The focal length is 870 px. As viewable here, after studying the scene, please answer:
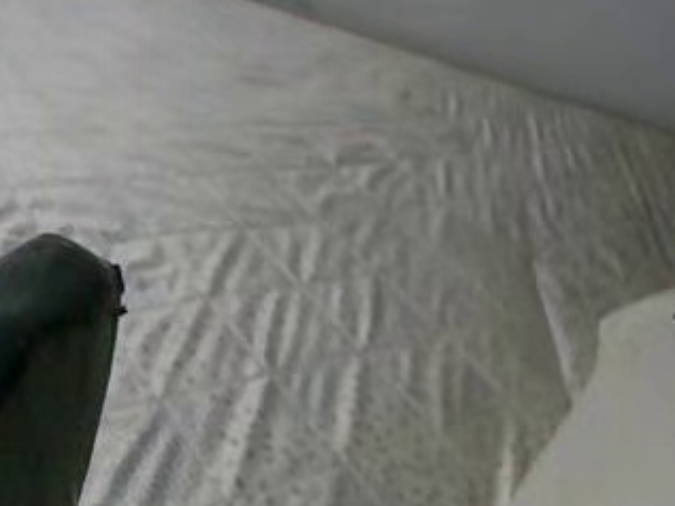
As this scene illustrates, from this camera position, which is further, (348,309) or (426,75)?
(426,75)

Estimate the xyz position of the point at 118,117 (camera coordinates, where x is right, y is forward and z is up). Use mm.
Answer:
(-234, 921, 143)

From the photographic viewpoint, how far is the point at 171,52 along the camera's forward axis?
1.098 m

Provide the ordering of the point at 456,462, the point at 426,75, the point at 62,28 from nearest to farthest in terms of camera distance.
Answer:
the point at 456,462, the point at 62,28, the point at 426,75

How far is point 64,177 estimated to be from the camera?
0.801 meters

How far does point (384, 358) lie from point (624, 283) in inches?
14.22

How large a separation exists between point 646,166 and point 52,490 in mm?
1236

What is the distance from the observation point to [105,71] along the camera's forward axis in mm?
1007

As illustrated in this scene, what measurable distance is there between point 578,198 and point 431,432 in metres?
0.516

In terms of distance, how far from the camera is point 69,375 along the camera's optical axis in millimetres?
84

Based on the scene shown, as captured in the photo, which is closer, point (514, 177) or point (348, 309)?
point (348, 309)

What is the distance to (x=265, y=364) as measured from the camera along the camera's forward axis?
0.673 meters

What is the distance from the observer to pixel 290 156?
0.964m

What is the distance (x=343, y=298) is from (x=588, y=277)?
0.310m

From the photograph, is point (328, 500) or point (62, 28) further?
point (62, 28)

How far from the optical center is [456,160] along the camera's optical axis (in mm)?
1076

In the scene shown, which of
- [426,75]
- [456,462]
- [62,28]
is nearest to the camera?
[456,462]

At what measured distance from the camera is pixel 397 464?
62.9 cm

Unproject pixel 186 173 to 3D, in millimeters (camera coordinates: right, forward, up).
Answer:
(-153, 871, 80)

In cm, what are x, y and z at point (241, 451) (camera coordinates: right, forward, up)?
(-6.6, 59.3, -13.6)

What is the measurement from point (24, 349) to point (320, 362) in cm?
62.7

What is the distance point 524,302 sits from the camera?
2.831 ft

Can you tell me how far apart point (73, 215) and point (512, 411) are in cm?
41.2
